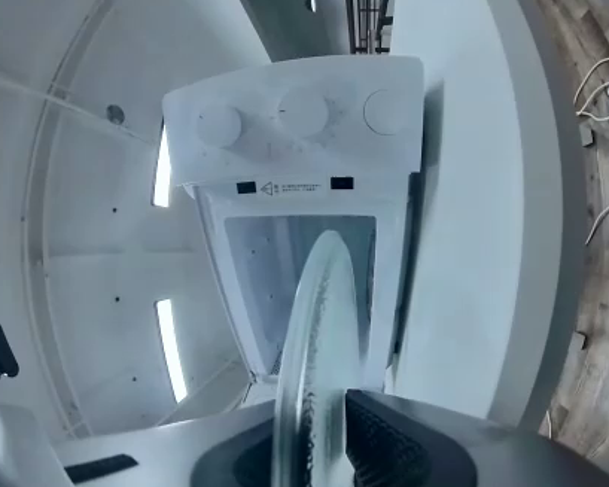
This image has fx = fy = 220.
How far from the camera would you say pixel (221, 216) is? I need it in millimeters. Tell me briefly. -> It's 260 mm away.
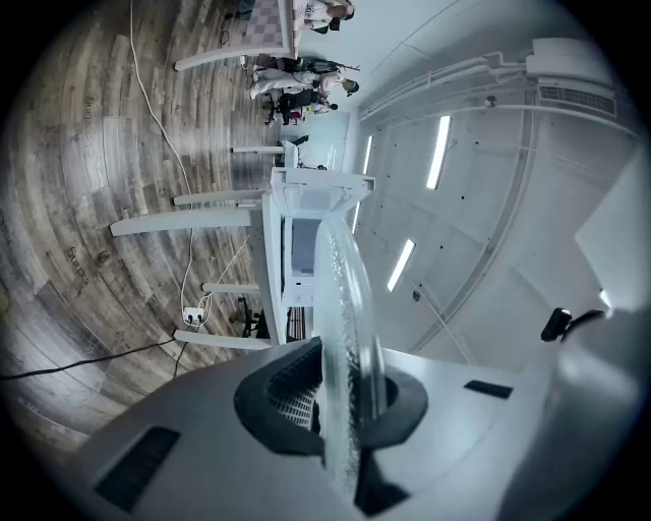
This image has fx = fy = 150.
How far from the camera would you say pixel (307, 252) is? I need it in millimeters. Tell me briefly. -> It's 944 mm away.
